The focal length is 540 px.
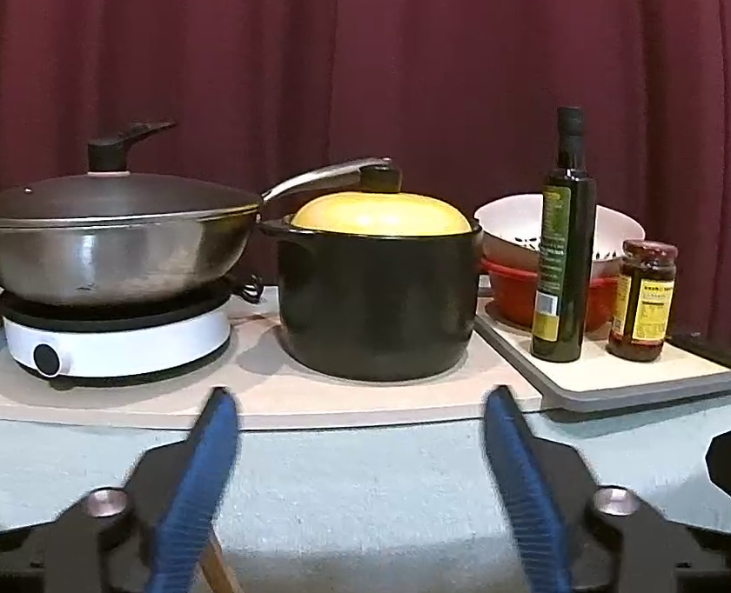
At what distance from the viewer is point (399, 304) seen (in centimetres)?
51.6

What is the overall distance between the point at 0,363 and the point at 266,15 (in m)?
0.673

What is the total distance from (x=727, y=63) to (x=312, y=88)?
2.419 feet

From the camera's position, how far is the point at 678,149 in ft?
2.681

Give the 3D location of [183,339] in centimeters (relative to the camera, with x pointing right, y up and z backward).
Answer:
(-17.2, -4.2, -48.7)

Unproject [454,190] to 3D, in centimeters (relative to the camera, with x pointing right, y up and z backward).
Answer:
(15.2, 17.8, -88.9)

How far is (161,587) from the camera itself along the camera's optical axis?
7.0 centimetres

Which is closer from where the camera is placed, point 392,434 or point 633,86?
point 392,434

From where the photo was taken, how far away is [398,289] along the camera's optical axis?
1.677ft

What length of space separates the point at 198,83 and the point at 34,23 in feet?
1.049

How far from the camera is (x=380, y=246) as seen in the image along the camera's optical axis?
1.623ft

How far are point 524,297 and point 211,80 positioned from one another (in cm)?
58.6

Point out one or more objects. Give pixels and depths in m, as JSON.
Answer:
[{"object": "black pot", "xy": [375, 296], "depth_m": 0.511}, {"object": "table", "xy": [362, 487], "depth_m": 0.409}]

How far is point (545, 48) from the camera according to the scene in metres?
0.834

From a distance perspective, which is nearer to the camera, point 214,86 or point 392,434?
point 392,434

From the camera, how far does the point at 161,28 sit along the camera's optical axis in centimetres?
76.1

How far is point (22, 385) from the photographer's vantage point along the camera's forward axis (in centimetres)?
44.5

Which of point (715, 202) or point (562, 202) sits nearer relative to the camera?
point (562, 202)
